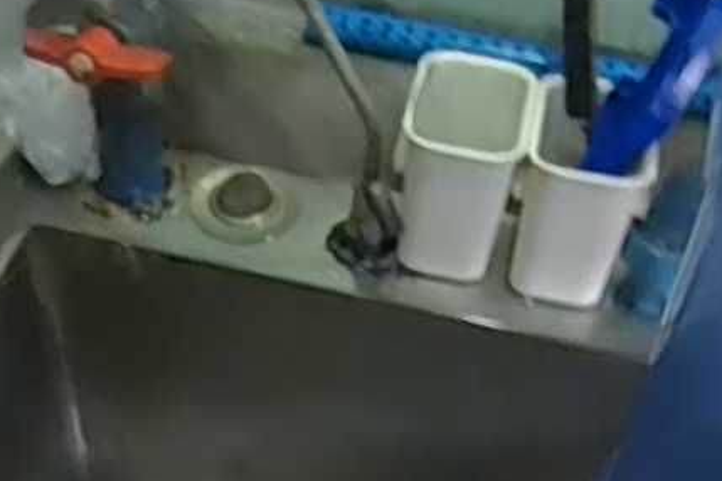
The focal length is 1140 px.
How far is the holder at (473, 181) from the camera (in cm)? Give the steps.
Edge pixels: (477, 54), (437, 279)
True size ≈ 14.0 cm
Apparent size = sqrt((477 - 437)^2 + (279 - 54)^2) = 229 px
Depth = focal length * true size / apparent size = 1140 * 14.0 / 229 = 69.7 cm
